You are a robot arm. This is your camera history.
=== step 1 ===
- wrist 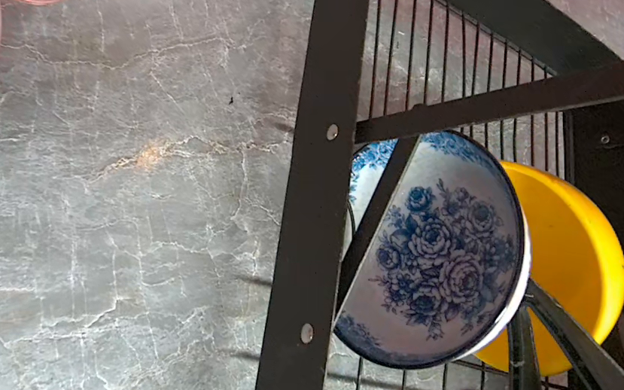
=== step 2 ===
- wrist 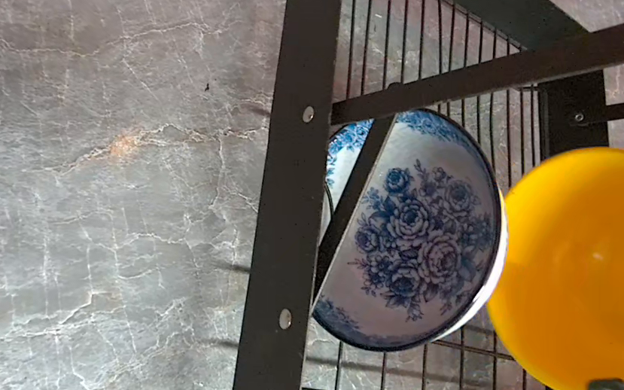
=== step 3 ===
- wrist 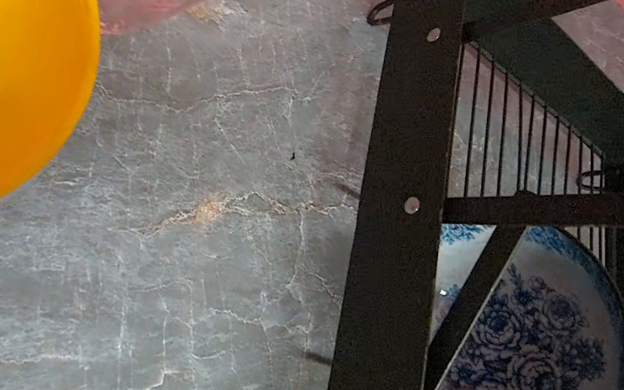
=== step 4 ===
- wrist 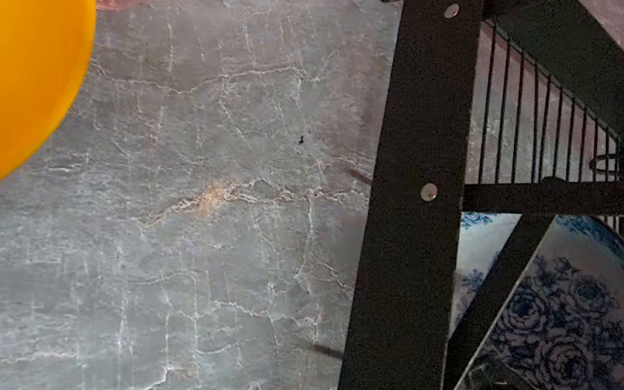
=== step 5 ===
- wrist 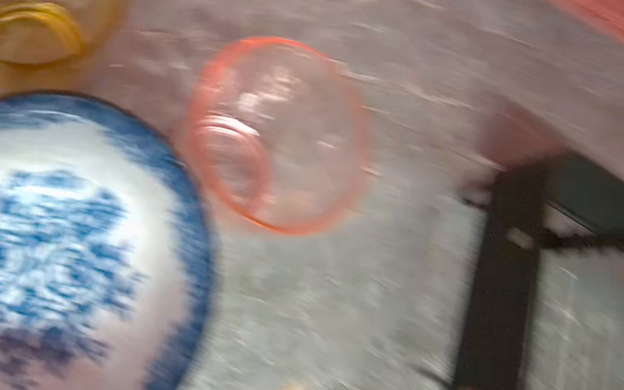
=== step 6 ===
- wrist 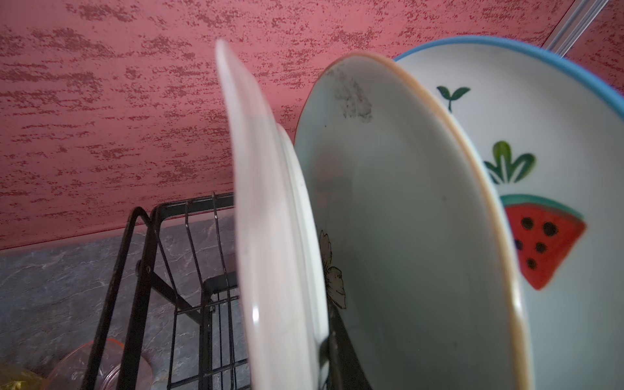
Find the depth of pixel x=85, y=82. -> 27.8 cm.
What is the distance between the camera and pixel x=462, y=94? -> About 10.3 cm from the camera.
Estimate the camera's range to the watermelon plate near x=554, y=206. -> Maybe 8.0 cm.
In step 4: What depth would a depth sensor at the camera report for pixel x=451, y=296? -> 22.9 cm, roughly.
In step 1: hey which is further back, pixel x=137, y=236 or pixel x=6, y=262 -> Pixel x=137, y=236 is more distant.
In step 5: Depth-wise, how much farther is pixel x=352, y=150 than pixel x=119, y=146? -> by 17.0 cm
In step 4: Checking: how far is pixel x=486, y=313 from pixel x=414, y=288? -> I'd say 2.8 cm.
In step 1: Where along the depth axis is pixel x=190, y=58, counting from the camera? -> Its depth is about 29.0 cm.
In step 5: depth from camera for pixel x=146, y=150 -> Depth: 18.4 cm.
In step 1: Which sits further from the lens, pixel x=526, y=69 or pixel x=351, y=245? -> Pixel x=526, y=69 lies farther out.
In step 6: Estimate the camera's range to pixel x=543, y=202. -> Its depth is about 8.4 cm.
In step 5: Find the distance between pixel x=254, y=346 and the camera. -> Maybe 29.6 cm.
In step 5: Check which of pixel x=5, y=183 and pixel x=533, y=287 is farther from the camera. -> It's pixel x=533, y=287.
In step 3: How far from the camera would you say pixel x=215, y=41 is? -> The depth is 26.4 cm.
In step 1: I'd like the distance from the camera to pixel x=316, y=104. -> 29.3 cm or so.
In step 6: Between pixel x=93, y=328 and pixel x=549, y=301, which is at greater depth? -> Pixel x=93, y=328, it's more distant.
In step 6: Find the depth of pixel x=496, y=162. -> Pixel x=496, y=162 sits about 9.5 cm away.
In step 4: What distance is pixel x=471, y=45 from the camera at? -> Roughly 26.3 cm from the viewpoint.
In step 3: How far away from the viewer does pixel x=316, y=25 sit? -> Estimated at 31.7 cm.
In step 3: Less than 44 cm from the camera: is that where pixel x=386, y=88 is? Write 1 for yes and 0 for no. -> 1
